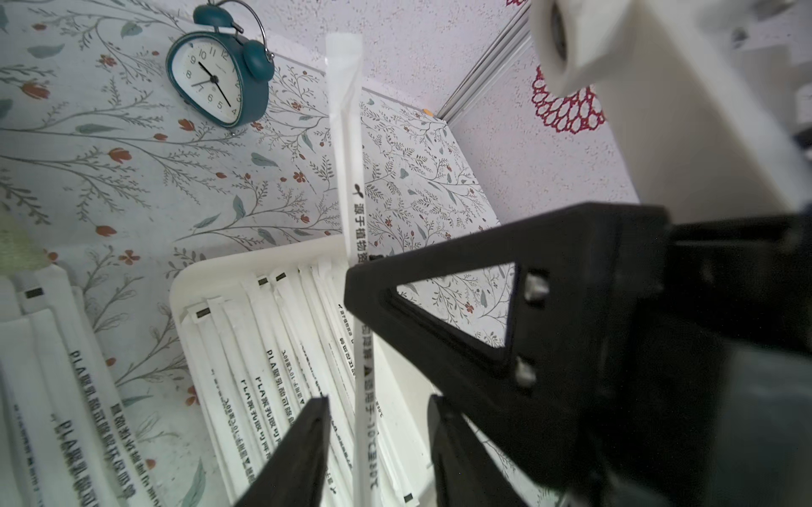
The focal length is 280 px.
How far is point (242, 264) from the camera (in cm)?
24.1
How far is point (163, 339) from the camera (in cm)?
21.1
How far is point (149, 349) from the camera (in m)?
0.204
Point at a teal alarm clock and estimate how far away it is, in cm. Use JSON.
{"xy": [218, 66], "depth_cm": 28.8}
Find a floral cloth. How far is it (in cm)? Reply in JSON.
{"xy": [139, 191], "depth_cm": 24.2}
